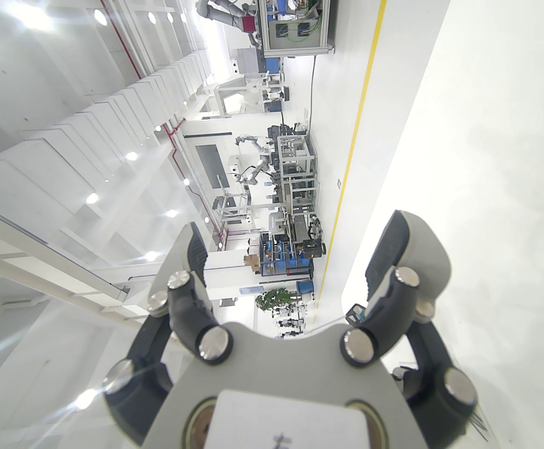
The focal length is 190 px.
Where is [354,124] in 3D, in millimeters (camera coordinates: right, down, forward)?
(749, -971, 2142)

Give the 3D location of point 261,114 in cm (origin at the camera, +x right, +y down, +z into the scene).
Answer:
(-112.2, -396.5, 778.2)

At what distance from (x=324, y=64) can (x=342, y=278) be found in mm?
3483

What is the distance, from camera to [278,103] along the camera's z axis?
7798 mm

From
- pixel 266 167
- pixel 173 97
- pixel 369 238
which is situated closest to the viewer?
pixel 369 238

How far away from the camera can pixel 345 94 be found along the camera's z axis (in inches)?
91.63

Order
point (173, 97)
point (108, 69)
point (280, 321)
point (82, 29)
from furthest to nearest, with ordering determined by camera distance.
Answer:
point (280, 321)
point (173, 97)
point (108, 69)
point (82, 29)

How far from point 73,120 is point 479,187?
21.721ft

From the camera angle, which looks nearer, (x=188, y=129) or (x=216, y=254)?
(x=216, y=254)

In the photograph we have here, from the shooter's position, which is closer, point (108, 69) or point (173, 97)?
point (108, 69)

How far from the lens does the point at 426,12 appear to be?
3.456 feet

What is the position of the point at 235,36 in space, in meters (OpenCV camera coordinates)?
(-2.041, -6.717, 7.330)

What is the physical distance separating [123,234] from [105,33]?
611.7 cm

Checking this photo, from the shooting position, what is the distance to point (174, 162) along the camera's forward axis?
8396 millimetres

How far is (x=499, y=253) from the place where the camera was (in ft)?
0.649

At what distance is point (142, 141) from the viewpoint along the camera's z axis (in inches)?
230.37

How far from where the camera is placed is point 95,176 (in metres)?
4.875

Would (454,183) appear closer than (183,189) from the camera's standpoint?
Yes

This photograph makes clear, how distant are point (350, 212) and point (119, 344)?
29.487ft

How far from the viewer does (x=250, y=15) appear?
238.8 centimetres

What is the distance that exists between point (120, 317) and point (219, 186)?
626.5 centimetres

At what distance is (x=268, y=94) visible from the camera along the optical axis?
7.756m

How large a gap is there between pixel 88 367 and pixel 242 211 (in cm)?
677.1
